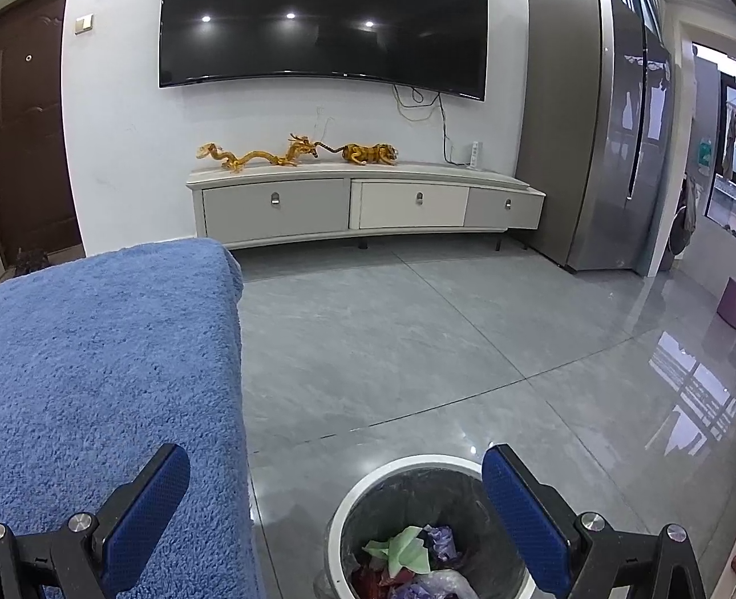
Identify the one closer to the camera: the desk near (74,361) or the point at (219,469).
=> the point at (219,469)
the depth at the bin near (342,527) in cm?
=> about 31.3 cm
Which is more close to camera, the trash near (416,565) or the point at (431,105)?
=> the trash near (416,565)
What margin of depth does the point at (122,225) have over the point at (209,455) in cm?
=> about 115.1 cm
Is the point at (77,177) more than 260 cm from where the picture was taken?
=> nope
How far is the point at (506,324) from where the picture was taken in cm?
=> about 122.9 cm
